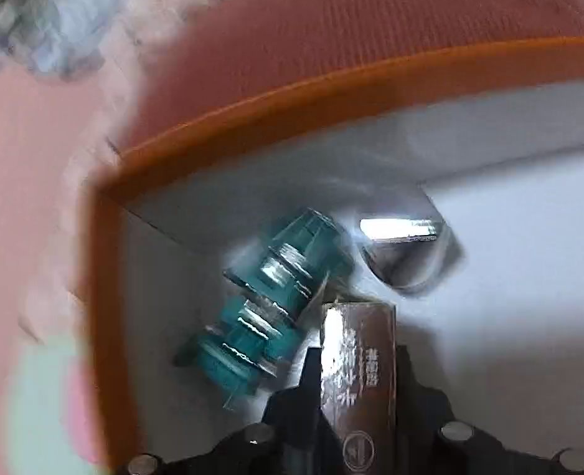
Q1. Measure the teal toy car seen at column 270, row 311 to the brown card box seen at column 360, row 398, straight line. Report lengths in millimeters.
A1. 43 mm

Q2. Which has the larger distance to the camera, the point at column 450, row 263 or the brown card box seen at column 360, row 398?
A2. the point at column 450, row 263

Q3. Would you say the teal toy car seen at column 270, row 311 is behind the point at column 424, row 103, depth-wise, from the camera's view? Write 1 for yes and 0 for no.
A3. 1

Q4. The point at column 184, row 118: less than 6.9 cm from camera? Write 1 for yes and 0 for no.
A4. 0

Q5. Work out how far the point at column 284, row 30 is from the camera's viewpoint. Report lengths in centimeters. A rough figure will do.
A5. 15 cm

